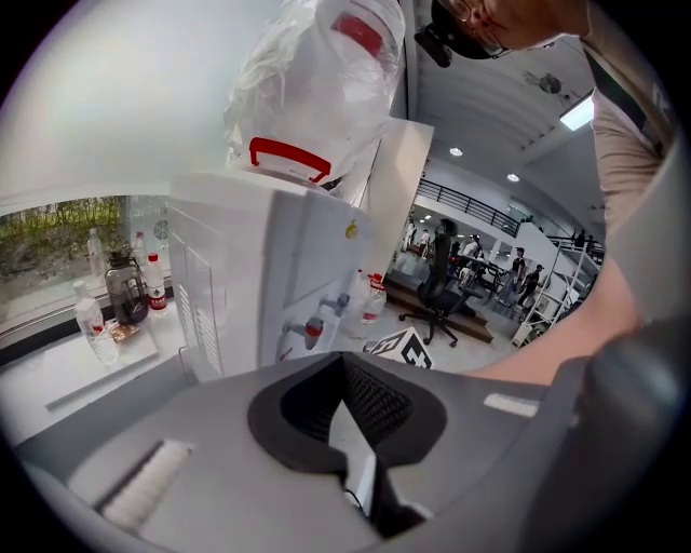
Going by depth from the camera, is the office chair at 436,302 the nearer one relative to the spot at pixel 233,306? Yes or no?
no
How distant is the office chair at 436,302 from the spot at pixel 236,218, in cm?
170.5 centimetres
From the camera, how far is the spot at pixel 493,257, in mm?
5519 millimetres
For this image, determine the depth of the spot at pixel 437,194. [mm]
6089 millimetres
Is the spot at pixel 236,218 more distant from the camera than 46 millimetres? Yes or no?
yes
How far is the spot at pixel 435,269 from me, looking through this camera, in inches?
57.8 inches
